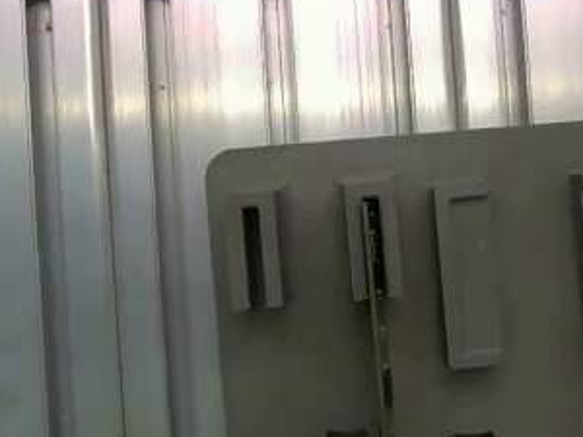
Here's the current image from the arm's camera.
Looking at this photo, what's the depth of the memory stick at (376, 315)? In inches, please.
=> About 9.2 in.
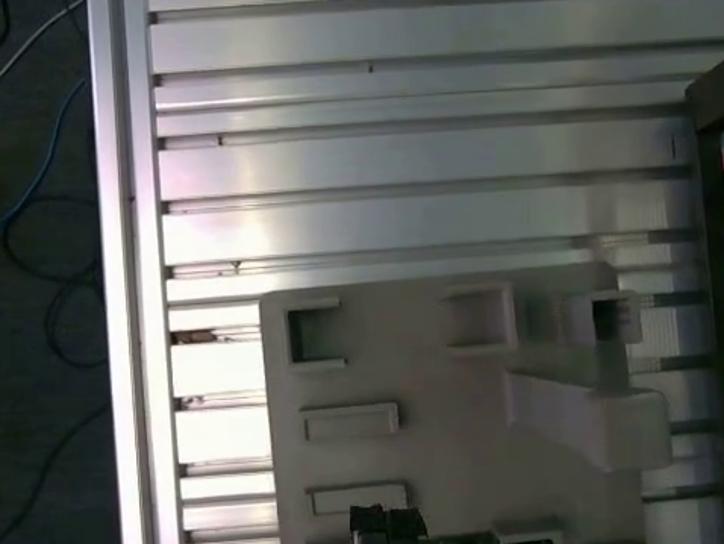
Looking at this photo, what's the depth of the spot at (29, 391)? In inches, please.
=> About 45.2 in.
